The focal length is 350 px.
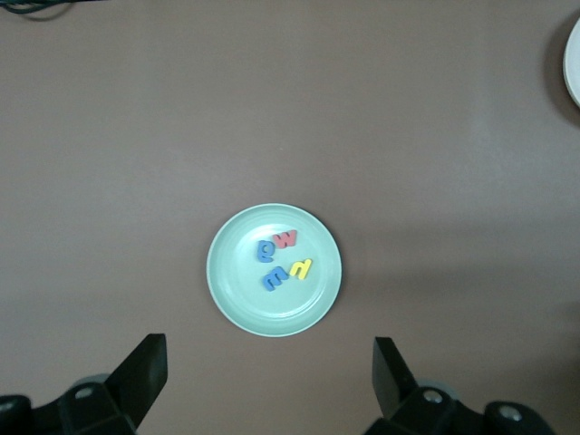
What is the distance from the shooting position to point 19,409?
102 millimetres

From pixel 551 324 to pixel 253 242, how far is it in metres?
0.474

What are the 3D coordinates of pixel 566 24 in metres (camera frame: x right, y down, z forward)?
(0.406, -0.292, 0.519)

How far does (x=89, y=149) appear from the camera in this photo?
1.804ft

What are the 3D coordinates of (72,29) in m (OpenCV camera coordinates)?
(-0.346, -0.300, 0.545)

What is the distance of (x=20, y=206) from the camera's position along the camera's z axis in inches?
21.90

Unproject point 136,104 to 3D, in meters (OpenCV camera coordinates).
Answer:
(-0.244, -0.182, 0.545)

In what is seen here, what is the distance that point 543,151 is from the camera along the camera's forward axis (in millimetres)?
526

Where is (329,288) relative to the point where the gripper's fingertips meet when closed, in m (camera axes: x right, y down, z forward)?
(0.065, 0.039, 0.363)

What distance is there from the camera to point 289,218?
1.746 ft

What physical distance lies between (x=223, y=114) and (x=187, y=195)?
0.137 metres

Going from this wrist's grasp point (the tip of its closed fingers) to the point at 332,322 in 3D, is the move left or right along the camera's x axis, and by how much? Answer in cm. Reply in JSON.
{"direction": "right", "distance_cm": 7.1}

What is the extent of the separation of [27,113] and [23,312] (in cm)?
31.8

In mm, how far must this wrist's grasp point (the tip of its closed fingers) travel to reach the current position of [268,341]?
406

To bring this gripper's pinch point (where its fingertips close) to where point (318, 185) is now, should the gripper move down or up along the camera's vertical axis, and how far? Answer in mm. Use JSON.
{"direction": "up", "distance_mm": 117}

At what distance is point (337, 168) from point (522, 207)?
287 mm

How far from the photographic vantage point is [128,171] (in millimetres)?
549

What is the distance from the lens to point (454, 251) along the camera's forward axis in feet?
1.754

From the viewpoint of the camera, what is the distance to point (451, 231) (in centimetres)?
53.4

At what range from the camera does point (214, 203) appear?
1.791 feet

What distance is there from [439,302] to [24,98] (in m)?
0.724

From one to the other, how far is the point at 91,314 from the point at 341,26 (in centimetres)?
59.5
